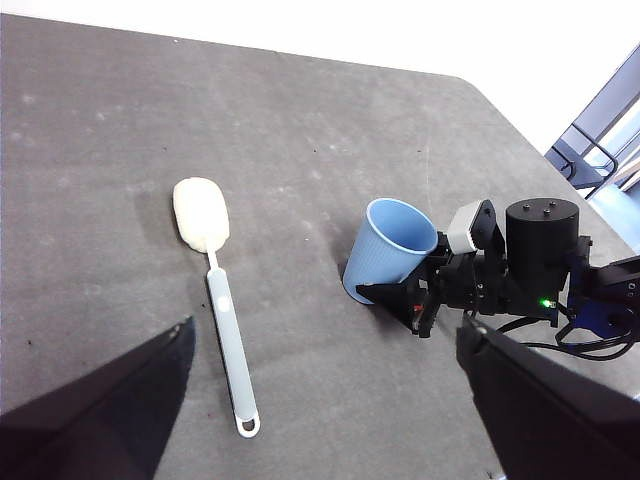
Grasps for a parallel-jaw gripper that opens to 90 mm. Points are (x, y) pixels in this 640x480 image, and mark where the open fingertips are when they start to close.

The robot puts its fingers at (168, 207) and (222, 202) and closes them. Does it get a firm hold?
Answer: No

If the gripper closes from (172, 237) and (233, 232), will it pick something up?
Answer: Yes

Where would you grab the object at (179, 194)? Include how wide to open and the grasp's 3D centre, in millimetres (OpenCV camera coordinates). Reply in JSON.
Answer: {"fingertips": [[185, 267], [234, 261]], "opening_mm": 53, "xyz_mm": [-123, 25, 481]}

